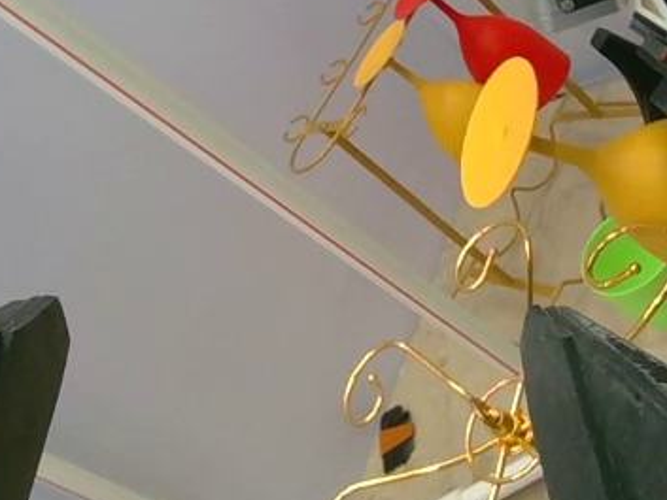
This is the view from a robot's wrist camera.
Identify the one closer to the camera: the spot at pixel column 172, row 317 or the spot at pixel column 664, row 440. The spot at pixel column 664, row 440.
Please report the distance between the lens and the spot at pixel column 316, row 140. About 0.966 metres.
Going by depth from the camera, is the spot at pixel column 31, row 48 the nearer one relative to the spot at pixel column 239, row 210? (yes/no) Yes.
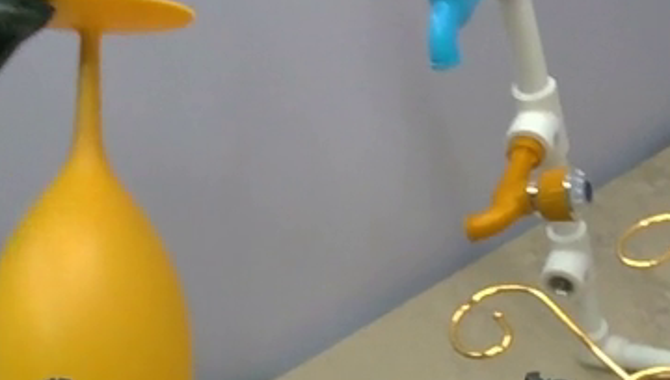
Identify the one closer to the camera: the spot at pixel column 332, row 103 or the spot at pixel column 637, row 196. The spot at pixel column 332, row 103.
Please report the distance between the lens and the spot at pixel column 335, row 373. About 0.906 metres.
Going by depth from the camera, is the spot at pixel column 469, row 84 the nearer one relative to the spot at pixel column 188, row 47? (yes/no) No.
